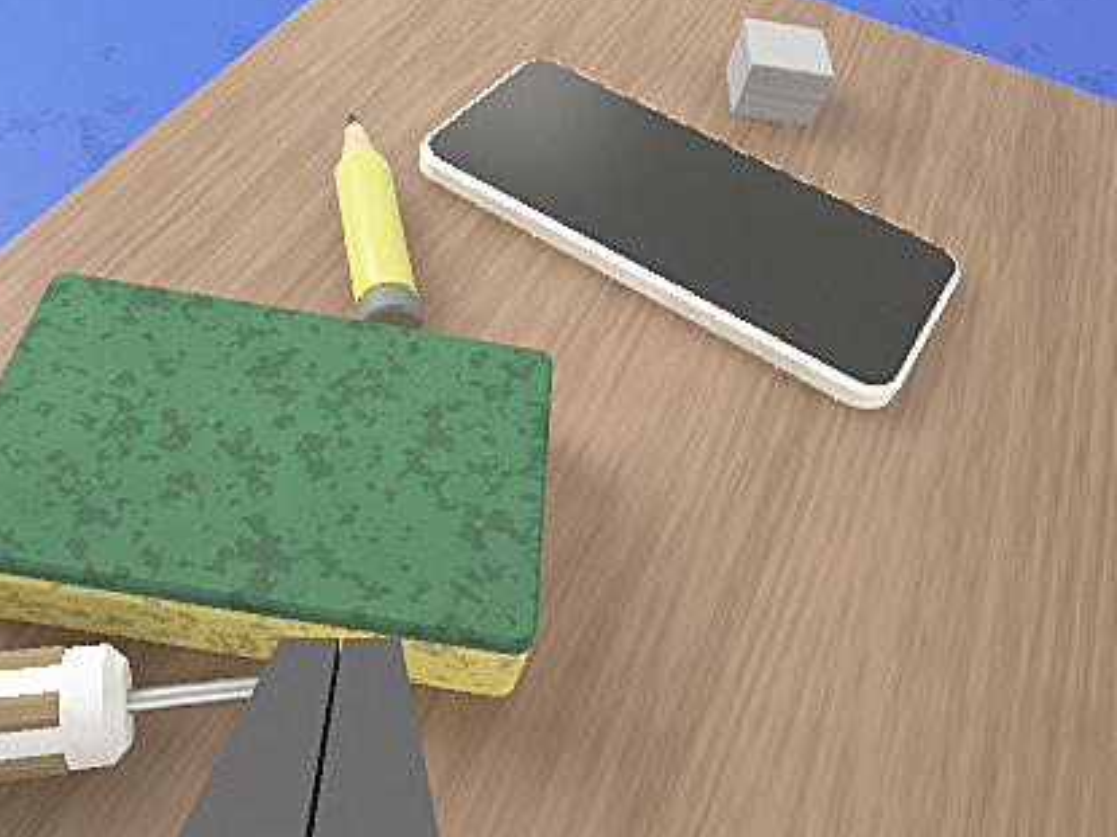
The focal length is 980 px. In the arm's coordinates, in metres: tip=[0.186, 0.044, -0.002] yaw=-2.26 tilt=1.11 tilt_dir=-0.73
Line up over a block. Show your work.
Block: at (779, 74)
Spot straight below the gripper: (329, 828)
Offset right in the image ~ 0.130 m
Offset up in the image ~ 0.238 m
Image right, in the arm's axes = (cos(yaw), sin(yaw)) = (cos(-2.26), sin(-2.26)) = (-0.636, -0.772)
Image up, in the arm's axes = (-sin(yaw), cos(yaw)) = (0.772, -0.636)
Move = offset right * image right + offset up * image up = 0.130 * (-0.636, -0.772) + 0.238 * (0.772, -0.636) = (0.101, -0.252) m
New position = tip + move = (0.186, 0.044) + (0.101, -0.252) = (0.287, -0.208) m
Distance to move = sqrt(0.101**2 + (-0.252)**2) = 0.271 m
Lined up to begin with (within 0.02 m)? 0.271 >= 0.02, so no
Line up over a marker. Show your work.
Marker: at (375, 235)
Spot straight below the gripper: (329, 828)
Offset right in the image ~ 0.003 m
Offset up in the image ~ 0.145 m
Image right, in the arm's axes = (cos(yaw), sin(yaw)) = (cos(-2.26), sin(-2.26)) = (-0.636, -0.772)
Image up, in the arm's axes = (-sin(yaw), cos(yaw)) = (0.772, -0.636)
Move = offset right * image right + offset up * image up = 0.003 * (-0.636, -0.772) + 0.145 * (0.772, -0.636) = (0.110, -0.095) m
New position = tip + move = (0.186, 0.044) + (0.110, -0.095) = (0.296, -0.051) m
Distance to move = sqrt(0.110**2 + (-0.095)**2) = 0.145 m
Lined up to begin with (within 0.02 m)? 0.145 >= 0.02, so no
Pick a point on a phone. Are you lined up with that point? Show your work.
Phone: at (701, 227)
Spot straight below the gripper: (329, 828)
Offset right in the image ~ 0.097 m
Offset up in the image ~ 0.169 m
Image right, in the arm's axes = (cos(yaw), sin(yaw)) = (cos(-2.26), sin(-2.26)) = (-0.636, -0.772)
Image up, in the arm's axes = (-sin(yaw), cos(yaw)) = (0.772, -0.636)
Move = offset right * image right + offset up * image up = 0.097 * (-0.636, -0.772) + 0.169 * (0.772, -0.636) = (0.069, -0.182) m
New position = tip + move = (0.186, 0.044) + (0.069, -0.182) = (0.255, -0.138) m
Distance to move = sqrt(0.069**2 + (-0.182)**2) = 0.195 m
Lined up (within 0.02 m)? 0.195 >= 0.02, so no
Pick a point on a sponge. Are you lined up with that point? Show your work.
Sponge: at (254, 483)
Spot straight below the gripper: (329, 828)
Offset right in the image ~ -0.019 m
Offset up in the image ~ 0.057 m
Image right, in the arm's axes = (cos(yaw), sin(yaw)) = (cos(-2.26), sin(-2.26)) = (-0.636, -0.772)
Image up, in the arm's axes = (-sin(yaw), cos(yaw)) = (0.772, -0.636)
Move = offset right * image right + offset up * image up = -0.019 * (-0.636, -0.772) + 0.057 * (0.772, -0.636) = (0.056, -0.022) m
New position = tip + move = (0.186, 0.044) + (0.056, -0.022) = (0.242, 0.022) m
Distance to move = sqrt(0.056**2 + (-0.022)**2) = 0.060 m
Lined up (within 0.02 m)? 0.060 >= 0.02, so no
